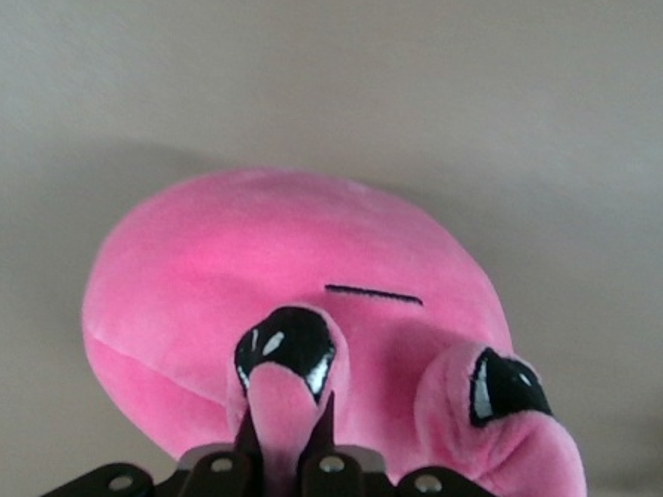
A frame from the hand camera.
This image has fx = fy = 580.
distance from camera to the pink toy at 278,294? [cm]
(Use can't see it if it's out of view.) Approximately 20.9 cm
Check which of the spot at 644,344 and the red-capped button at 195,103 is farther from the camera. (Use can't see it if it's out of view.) can't see it
